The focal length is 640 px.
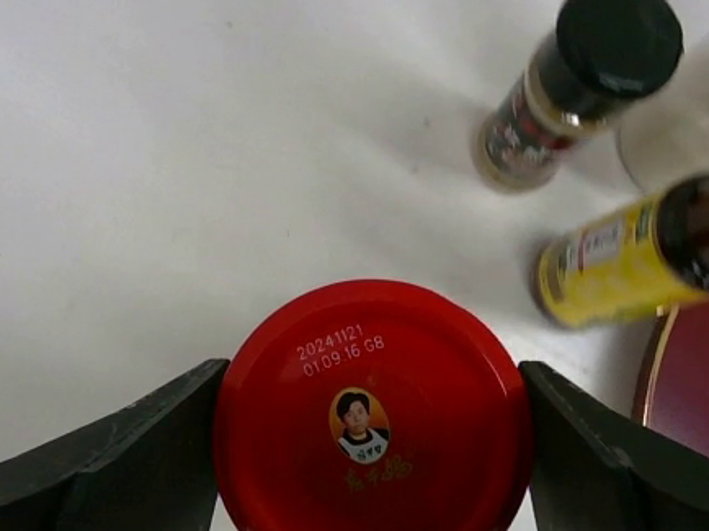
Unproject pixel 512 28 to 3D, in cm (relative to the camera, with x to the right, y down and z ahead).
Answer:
(7.6, -11.3, 30.7)

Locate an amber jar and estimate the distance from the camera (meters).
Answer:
(370, 433), 0.125 meters

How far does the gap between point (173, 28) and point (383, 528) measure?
24.6 cm

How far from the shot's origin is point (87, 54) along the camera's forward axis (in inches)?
11.28

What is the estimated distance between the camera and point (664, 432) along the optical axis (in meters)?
0.273

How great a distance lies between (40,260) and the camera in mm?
268

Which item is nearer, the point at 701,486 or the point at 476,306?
the point at 701,486

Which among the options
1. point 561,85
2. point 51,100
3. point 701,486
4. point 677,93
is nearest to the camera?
point 701,486

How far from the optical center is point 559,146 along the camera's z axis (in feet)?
0.770

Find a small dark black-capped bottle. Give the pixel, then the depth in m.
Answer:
(585, 67), 0.190 m

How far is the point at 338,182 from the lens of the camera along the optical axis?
0.285 metres

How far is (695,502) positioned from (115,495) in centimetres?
7.5

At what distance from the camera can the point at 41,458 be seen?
0.090 m

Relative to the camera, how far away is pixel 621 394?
0.911 feet

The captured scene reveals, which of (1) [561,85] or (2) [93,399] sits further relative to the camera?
(2) [93,399]

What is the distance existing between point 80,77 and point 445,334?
0.747 feet

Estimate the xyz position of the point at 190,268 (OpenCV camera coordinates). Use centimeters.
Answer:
(-6.8, 0.2, 27.2)

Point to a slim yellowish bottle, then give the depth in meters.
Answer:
(652,247), 0.186 meters

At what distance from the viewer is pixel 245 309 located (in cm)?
27.1

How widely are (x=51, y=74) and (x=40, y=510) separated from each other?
0.838ft
